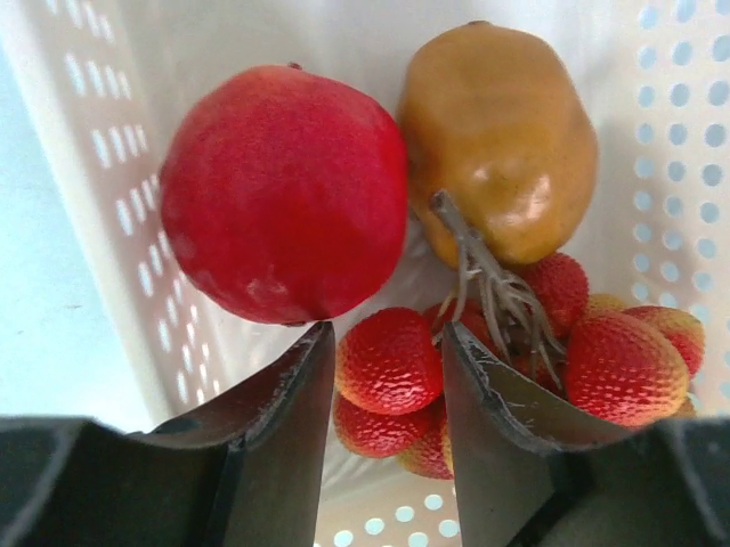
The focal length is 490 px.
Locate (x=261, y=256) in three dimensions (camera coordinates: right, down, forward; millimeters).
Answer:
(-26, -4, 127)

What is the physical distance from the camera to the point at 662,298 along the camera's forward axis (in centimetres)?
21.6

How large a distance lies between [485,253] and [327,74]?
8.8cm

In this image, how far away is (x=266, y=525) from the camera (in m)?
0.070

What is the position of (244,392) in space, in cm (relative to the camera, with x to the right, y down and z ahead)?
(-2.2, 2.2, 9.4)

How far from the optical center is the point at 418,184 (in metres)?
0.166

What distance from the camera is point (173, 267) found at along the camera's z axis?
0.143 m

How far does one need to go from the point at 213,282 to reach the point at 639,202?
0.610ft

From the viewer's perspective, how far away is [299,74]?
0.435 ft

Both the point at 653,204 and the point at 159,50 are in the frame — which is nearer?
the point at 159,50

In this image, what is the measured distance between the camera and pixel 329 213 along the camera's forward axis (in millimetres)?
126

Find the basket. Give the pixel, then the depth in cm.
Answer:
(704, 148), 17.8 cm

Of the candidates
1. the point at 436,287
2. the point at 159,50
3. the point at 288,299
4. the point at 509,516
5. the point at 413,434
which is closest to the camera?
the point at 509,516

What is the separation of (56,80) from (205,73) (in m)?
0.083

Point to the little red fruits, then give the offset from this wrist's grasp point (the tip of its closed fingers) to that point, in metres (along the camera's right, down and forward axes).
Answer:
(390, 359), offset (0.002, 0.010, 0.015)

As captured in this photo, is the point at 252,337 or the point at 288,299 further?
the point at 252,337

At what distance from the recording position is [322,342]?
5.05 inches

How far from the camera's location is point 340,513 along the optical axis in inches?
8.88

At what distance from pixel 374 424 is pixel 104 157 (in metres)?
0.129
